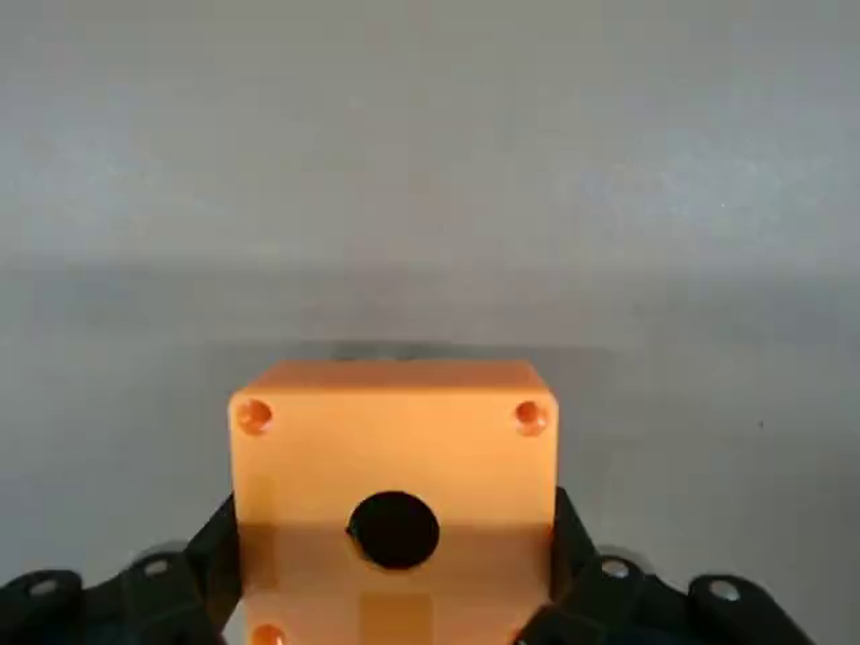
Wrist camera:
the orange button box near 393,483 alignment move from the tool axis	Left 0.000 metres / up 0.019 metres.
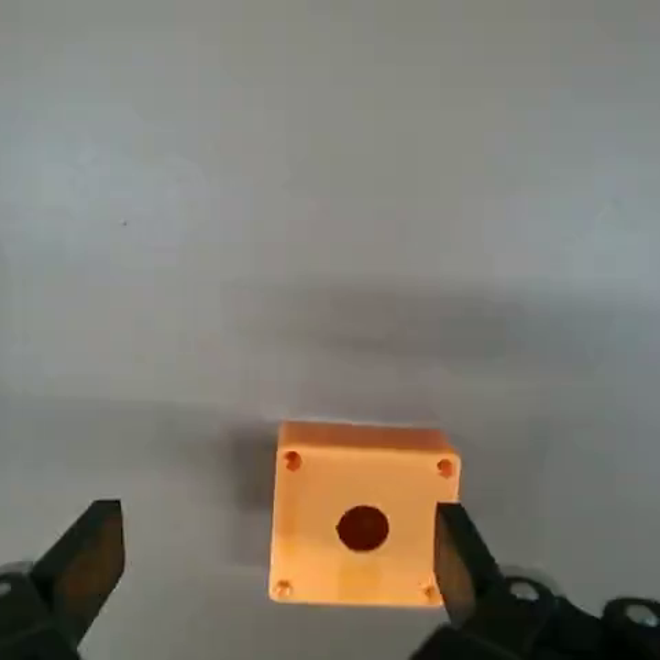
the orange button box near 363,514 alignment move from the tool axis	Right 0.029 metres / down 0.032 metres.
